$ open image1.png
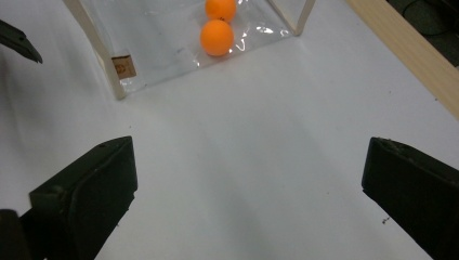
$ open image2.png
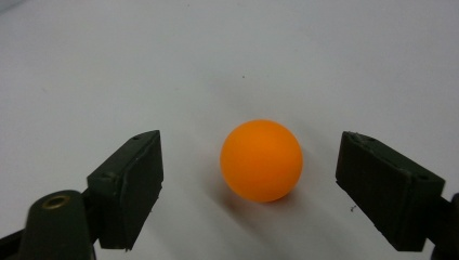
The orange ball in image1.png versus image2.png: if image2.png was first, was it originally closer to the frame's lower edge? yes
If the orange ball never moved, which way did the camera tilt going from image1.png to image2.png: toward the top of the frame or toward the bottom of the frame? toward the top of the frame
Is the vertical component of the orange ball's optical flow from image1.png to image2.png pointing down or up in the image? down
